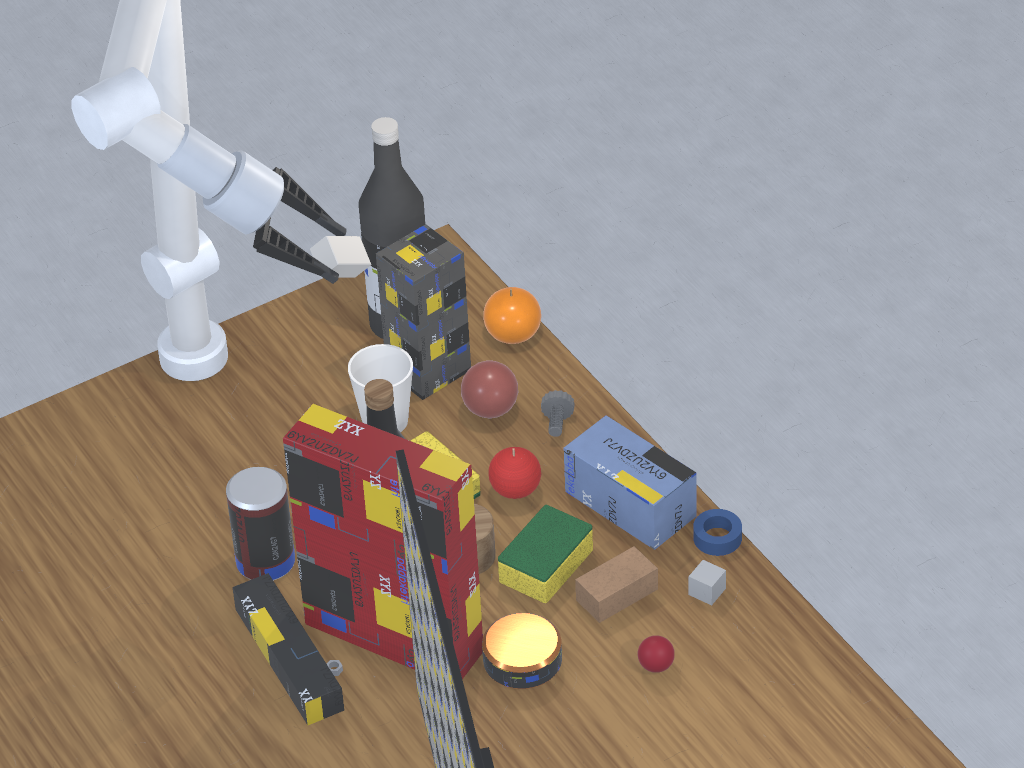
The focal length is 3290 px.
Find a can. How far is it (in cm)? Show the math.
Location: (260, 523)
Edges: (253, 467), (266, 573)
Span in the image = sqrt((266 - 253)^2 + (573 - 467)^2) = 107 px
True span ≈ 12.2 cm
Distance from the camera = focal length * true span / span in the image = 3290 * 12.2 / 107 = 375.1 cm
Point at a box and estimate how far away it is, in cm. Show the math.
Location: (288, 649)
Edges: (268, 661), (308, 636)
Span in the image = sqrt((308 - 268)^2 + (661 - 636)^2) = 47 px
True span ≈ 5.0 cm
Distance from the camera = focal length * true span / span in the image = 3290 * 5.0 / 47 = 350.0 cm
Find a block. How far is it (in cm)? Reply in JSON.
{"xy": [707, 582], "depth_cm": 357.8}
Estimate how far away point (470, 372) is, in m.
3.789
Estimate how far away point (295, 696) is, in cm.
349.4
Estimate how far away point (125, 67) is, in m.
3.351
